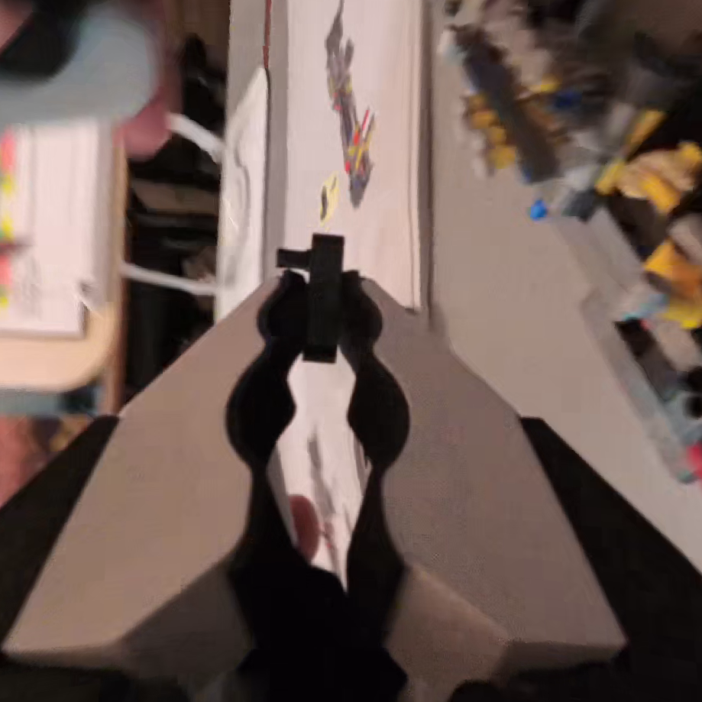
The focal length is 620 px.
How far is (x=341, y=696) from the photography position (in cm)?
7.4

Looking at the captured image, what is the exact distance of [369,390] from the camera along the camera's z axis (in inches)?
4.35

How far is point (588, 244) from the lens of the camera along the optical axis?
0.570ft

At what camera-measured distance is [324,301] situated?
13.7cm

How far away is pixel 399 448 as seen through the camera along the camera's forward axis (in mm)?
91

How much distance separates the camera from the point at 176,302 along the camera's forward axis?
2.147 m

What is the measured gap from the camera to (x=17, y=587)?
68 millimetres

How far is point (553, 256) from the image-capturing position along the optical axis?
0.197 metres
